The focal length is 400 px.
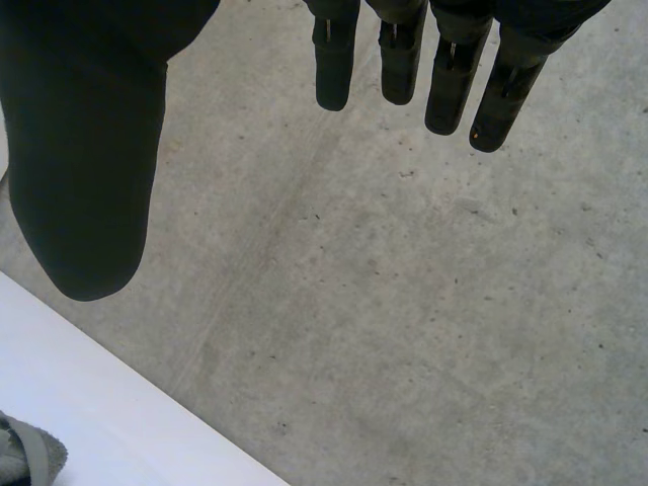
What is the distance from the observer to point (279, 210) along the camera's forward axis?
0.74 meters

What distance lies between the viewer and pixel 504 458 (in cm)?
62.9

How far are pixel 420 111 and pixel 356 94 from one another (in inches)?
4.77

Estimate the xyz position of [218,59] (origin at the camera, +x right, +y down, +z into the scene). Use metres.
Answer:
(-0.205, -0.362, 0.797)

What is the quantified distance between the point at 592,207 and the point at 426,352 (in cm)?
36.1

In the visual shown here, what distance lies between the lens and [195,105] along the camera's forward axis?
0.80m

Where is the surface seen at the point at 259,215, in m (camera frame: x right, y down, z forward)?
(-0.113, -0.046, 0.746)

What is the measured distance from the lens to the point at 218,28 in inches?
31.64

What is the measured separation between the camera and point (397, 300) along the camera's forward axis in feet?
2.25

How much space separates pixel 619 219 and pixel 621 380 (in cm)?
25.2

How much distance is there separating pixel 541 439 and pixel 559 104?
54.9 centimetres

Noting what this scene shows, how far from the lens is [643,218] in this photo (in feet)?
2.06

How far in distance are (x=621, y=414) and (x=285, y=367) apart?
1.757 ft

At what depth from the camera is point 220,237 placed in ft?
2.48

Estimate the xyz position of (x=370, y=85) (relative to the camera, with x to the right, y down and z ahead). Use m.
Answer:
(0.091, -0.284, 0.733)

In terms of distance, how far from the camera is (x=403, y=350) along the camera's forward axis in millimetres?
674

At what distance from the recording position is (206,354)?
73.6 centimetres

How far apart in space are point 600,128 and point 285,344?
64.7 centimetres
